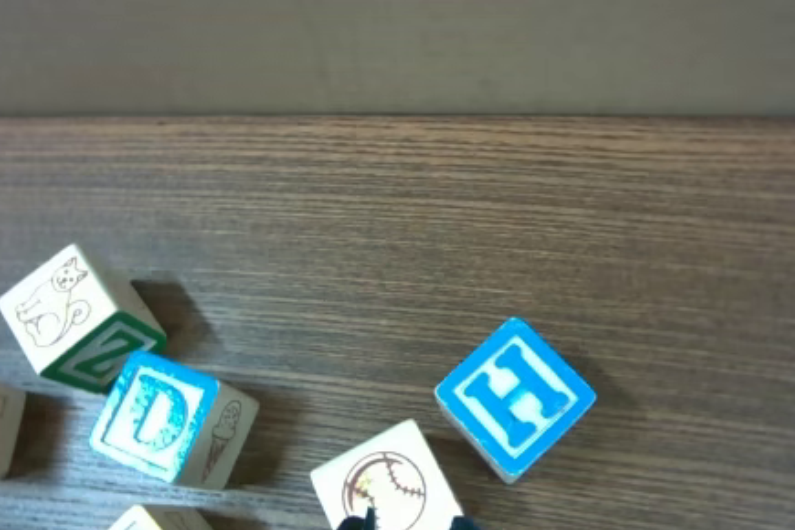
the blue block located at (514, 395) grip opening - 3.1 centimeters
